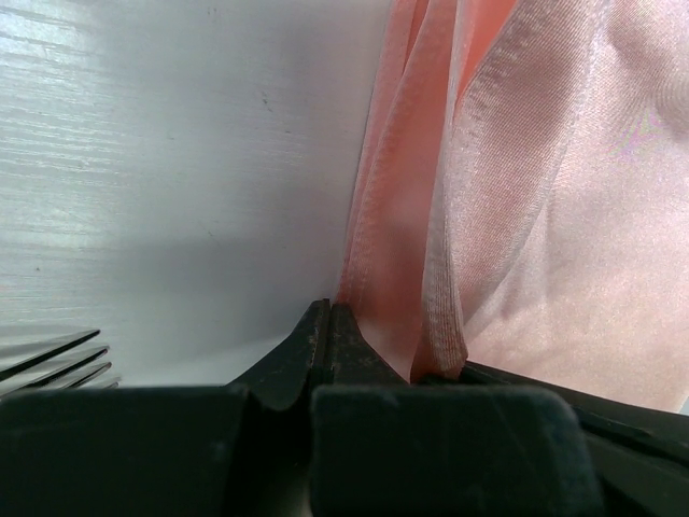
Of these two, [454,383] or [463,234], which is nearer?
[454,383]

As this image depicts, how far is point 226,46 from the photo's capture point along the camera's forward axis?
0.107 metres

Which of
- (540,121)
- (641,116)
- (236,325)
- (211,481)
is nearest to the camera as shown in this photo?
(211,481)

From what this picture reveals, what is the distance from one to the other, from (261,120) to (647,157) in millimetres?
160

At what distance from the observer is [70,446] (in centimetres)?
3.1

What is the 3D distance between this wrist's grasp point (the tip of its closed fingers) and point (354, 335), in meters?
0.041

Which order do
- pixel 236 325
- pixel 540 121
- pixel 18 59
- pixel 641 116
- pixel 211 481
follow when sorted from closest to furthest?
pixel 211 481
pixel 18 59
pixel 540 121
pixel 236 325
pixel 641 116

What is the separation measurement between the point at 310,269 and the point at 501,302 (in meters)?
0.083

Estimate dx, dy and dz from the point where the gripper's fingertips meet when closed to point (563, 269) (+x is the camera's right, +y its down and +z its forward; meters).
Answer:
(0.098, -0.014, 0.030)

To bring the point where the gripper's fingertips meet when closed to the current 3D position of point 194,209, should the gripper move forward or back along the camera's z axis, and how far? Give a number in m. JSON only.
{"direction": "back", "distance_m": 0.028}

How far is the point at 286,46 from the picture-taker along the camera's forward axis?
0.368 ft

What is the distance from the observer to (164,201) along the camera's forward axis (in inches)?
4.62

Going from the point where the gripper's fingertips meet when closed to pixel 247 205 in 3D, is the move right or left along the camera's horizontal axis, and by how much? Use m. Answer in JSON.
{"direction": "left", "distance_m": 0.024}

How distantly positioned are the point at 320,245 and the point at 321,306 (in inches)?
0.79

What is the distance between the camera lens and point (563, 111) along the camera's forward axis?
117mm

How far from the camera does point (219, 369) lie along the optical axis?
0.145 meters

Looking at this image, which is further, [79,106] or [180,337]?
[180,337]

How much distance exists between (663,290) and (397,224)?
0.531 ft

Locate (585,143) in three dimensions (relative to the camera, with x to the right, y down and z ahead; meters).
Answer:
(0.089, -0.045, 0.157)

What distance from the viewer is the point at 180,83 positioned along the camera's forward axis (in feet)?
0.352

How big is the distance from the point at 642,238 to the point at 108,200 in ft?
0.706

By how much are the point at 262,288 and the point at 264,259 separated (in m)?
0.010

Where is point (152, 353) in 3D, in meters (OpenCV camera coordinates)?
(-0.063, 0.029, 0.134)

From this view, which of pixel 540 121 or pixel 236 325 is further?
pixel 236 325

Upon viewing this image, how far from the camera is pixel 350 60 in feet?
0.391

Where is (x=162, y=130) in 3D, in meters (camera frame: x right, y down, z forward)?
(-0.049, -0.035, 0.110)

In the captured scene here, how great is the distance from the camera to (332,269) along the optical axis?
14.5cm
